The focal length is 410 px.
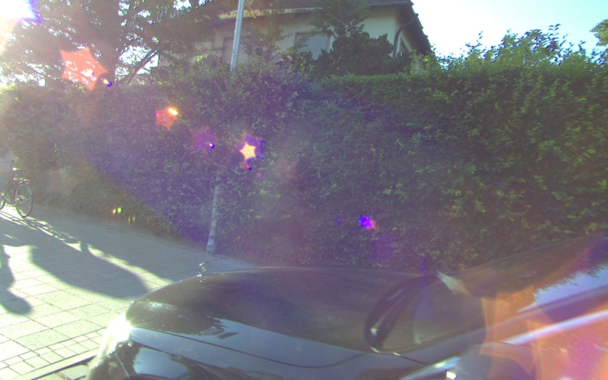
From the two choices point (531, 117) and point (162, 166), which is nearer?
point (531, 117)

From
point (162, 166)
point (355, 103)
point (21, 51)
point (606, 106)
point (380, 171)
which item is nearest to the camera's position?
point (606, 106)

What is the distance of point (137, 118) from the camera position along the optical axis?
25.7 ft

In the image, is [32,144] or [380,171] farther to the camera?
[32,144]

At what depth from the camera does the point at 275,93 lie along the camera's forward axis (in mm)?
6494

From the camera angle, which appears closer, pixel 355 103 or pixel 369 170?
pixel 369 170

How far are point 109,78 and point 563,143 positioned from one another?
13.6m

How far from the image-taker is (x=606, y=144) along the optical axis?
4.24 metres

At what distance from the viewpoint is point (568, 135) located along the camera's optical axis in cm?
443

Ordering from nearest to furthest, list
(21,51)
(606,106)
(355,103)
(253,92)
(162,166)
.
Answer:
(606,106)
(355,103)
(253,92)
(162,166)
(21,51)

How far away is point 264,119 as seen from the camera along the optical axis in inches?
254

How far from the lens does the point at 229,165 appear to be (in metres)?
6.88

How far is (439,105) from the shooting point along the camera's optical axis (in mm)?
5147

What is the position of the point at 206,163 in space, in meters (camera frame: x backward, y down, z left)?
(-6.83, -0.42, 1.65)

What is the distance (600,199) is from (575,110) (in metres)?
0.93

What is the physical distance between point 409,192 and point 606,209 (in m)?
2.02

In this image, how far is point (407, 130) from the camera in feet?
18.1

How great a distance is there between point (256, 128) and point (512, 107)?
358 centimetres

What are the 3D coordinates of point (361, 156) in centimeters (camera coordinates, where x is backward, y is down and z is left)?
(-592, -46, -82)

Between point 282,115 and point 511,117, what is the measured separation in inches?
124

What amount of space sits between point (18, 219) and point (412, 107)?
25.7 feet

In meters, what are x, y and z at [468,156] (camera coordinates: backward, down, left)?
(-4.96, -0.38, -1.95)

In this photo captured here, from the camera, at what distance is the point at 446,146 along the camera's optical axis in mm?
5093
